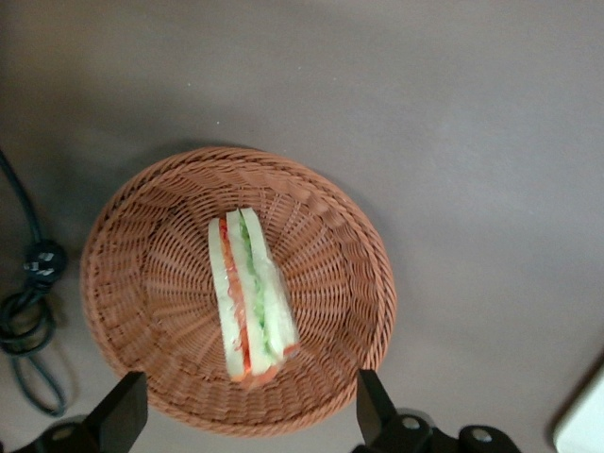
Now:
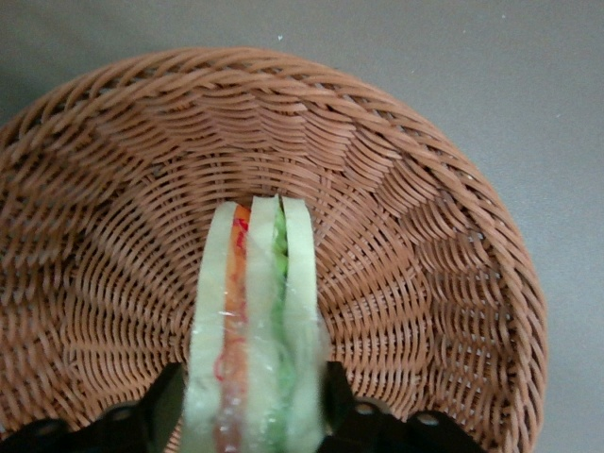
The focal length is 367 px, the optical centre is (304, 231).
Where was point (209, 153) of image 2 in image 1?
[198, 194]
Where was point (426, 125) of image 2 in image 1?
[292, 163]
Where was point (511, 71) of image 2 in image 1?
[350, 107]
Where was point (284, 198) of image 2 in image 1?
[241, 209]
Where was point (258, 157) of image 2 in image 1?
[223, 190]
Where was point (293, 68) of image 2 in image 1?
[222, 152]
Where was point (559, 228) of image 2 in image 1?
[403, 187]
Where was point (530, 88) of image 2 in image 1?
[363, 113]
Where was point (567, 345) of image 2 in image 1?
[429, 252]
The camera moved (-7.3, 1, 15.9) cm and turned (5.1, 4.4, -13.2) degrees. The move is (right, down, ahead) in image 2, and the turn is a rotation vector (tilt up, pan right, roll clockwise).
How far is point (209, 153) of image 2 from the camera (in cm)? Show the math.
Match in image 1: (198, 194)
Lens distortion: small
Corrected for the turn = (198, 194) rotated by (-5.1, -4.4, 13.2) degrees = (176, 199)
Shift in y = 199 - 153 = 46 px
Pixels from centre = 199 - 231 = -32 px
Depth = (focal length · move down - pixels from centre · move ahead) / shift = (367 · 1 - (-32) · 15.9) / 46 = (367 - (-508.8)) / 46 = 875.8 / 46 = 19.0 cm
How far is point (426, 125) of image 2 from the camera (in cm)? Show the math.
Match in image 1: (292, 163)
Lens distortion: small
Corrected for the turn = (292, 163) rotated by (-5.1, -4.4, 13.2) degrees = (276, 192)
Shift in x = 276 - 426 = -150 px
Pixels from centre = 276 - 304 = -28 px
Depth = (focal length · move right - pixels from centre · move ahead) / shift = (367 · (-7.3) - (-28) · 15.9) / (-150) = (-2679.1 - (-445.2)) / (-150) = -2233.9 / (-150) = 14.9 cm
